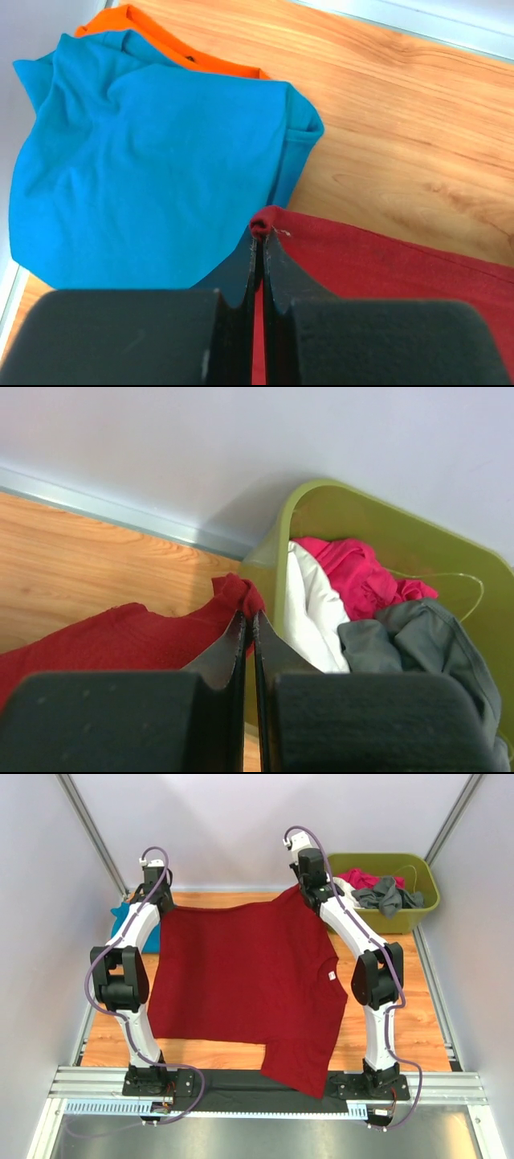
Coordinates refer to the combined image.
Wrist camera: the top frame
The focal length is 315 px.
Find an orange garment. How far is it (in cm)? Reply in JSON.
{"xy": [201, 60], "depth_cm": 29.5}
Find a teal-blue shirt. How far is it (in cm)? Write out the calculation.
Location: (145, 153)
Endpoints: (18, 156), (303, 165)
Span in pixels = √((303 - 18)² + (165 - 156)²) = 285 px
Actual span ≈ 22.4 cm
Distance = focal length × actual span / span in pixels = 315 × 22.4 / 285 = 24.8 cm
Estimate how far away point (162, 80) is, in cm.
24.3
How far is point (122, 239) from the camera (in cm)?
23.6
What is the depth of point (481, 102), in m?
0.28
